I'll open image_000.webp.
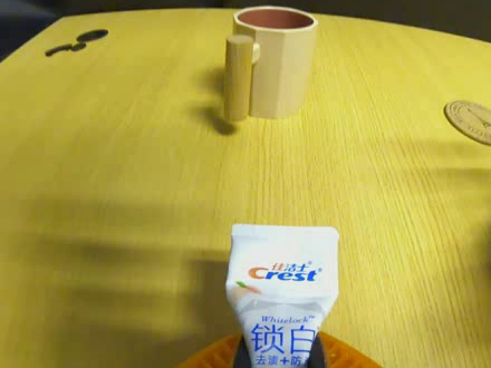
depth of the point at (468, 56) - 489 millimeters
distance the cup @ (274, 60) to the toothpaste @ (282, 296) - 226 millimeters
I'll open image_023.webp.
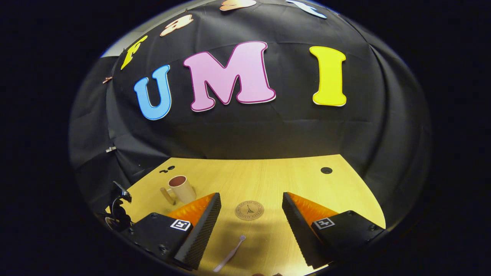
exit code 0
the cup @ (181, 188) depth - 354 millimeters
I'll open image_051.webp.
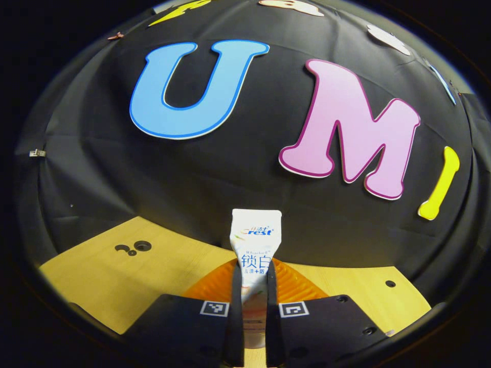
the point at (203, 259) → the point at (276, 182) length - 300 millimeters
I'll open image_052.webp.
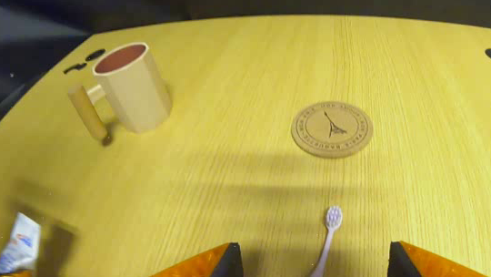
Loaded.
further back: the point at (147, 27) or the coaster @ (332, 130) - the point at (147, 27)
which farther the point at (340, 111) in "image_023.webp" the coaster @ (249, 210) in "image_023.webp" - the point at (340, 111) in "image_023.webp"
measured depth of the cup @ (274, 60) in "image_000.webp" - 284 millimeters
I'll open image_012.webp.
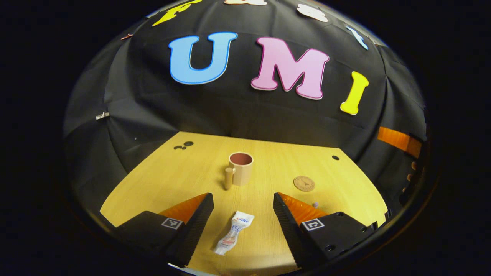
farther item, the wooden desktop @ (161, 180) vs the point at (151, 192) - the wooden desktop @ (161, 180)
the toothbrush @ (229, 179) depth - 329 millimeters
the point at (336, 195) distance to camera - 334 millimeters
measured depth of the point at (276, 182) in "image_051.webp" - 330 millimeters
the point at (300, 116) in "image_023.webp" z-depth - 462 millimeters
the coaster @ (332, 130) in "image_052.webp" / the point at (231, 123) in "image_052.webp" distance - 126 millimeters
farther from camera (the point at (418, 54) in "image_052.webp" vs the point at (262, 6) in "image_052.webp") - the point at (262, 6) in "image_052.webp"
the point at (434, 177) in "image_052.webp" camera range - 249 millimeters
